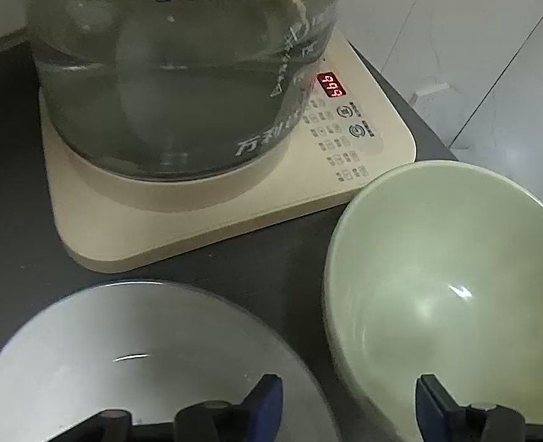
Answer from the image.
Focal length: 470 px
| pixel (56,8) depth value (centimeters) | 15 |
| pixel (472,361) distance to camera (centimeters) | 23 |
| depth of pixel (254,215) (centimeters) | 25 |
